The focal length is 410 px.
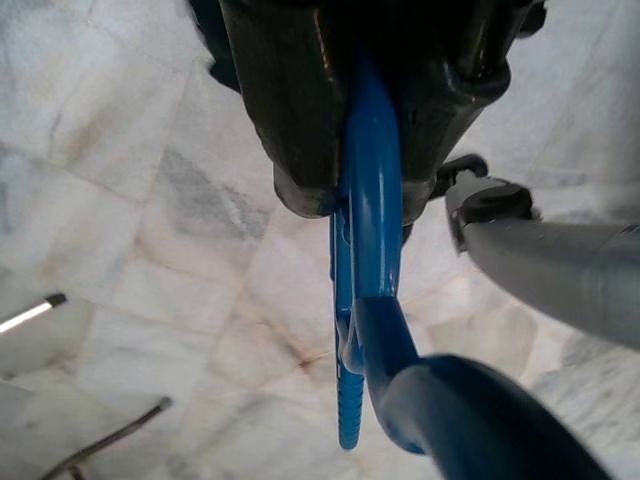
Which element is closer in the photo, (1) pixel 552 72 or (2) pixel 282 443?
(1) pixel 552 72

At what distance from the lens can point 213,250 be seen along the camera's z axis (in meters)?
0.790

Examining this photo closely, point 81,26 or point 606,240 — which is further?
point 81,26

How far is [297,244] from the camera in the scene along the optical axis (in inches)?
31.82

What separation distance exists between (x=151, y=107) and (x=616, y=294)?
0.684 metres

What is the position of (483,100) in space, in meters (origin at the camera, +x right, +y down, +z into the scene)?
(0.025, -0.021, 0.063)

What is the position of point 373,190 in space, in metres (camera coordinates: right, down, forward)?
(0.008, -0.007, 0.064)

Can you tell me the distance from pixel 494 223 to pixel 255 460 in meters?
0.929

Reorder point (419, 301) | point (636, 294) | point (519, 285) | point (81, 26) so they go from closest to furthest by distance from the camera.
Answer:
point (636, 294) → point (519, 285) → point (81, 26) → point (419, 301)

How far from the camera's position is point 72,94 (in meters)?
0.656

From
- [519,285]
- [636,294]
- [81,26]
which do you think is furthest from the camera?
[81,26]

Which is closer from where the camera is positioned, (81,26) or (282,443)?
(81,26)

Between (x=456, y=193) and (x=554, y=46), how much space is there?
0.403 metres

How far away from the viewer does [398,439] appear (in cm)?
8.0

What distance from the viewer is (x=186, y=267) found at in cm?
79.9

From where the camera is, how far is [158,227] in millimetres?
758

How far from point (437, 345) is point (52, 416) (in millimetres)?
923

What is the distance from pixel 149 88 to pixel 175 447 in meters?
0.802

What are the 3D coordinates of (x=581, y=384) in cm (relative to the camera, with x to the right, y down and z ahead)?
(70.7, 40.7, 109.0)

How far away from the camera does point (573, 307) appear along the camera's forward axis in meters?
0.259

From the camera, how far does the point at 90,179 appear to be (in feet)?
2.329

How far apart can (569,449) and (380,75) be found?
0.062 m

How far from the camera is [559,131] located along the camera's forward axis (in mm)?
772
